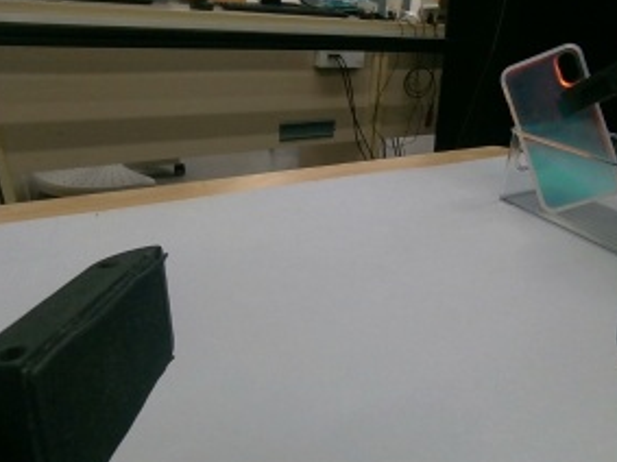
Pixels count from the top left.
How far back from the lens is the case at (561,125) in m? Number only.
0.418
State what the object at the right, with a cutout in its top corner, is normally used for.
Protecting a phone
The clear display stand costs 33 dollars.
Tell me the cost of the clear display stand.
The clear display stand costs 33 dollars.
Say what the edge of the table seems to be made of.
Light-coloured wood
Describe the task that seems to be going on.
A robot gripper seems to be placing an iridescent phone case in a clear stand, or taking it out.
